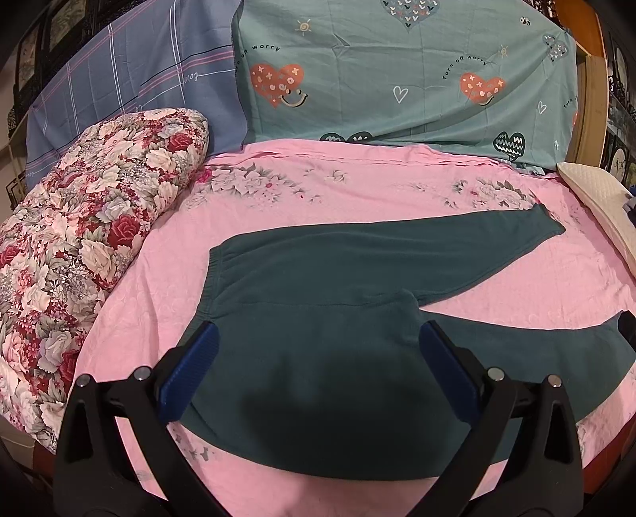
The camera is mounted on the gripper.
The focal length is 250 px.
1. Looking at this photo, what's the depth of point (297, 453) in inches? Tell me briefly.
From the lens, point (297, 453) is about 6 inches away.
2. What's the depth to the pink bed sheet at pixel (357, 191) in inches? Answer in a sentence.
From the lens, the pink bed sheet at pixel (357, 191) is about 18 inches away.
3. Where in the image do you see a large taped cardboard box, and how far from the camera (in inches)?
There isn't a large taped cardboard box in this view.
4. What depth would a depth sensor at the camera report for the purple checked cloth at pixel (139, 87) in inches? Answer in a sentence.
Seen from the camera, the purple checked cloth at pixel (139, 87) lies at a depth of 20 inches.
